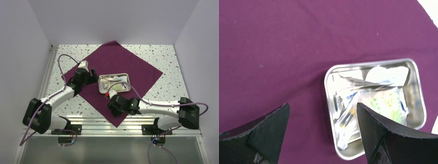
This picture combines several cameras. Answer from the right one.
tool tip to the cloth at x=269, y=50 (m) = 0.145
